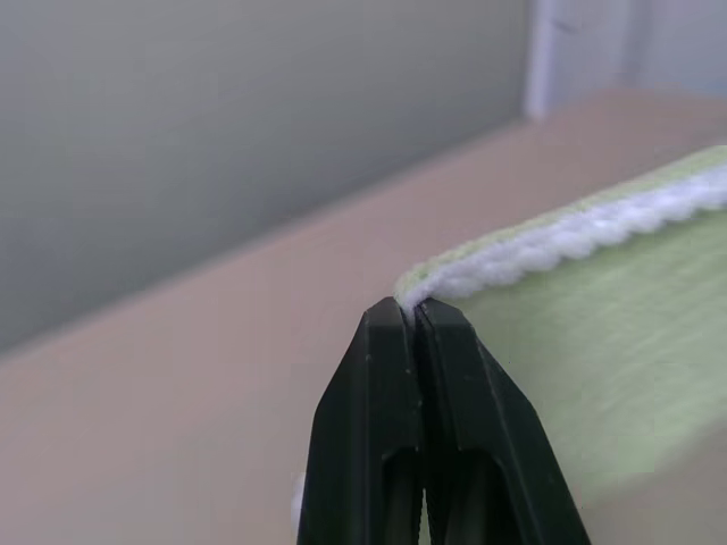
farther object (the surface at (419, 319) | the surface at (548, 22)) = the surface at (548, 22)
distance from the surface at (327, 441) to the surface at (471, 349) = 2.7 cm
depth of the surface at (314, 447) = 6.2 cm
the surface at (347, 363) to the surface at (367, 338) straight line = 0.5 cm
camera depth of the surface at (367, 338) = 7.6 cm
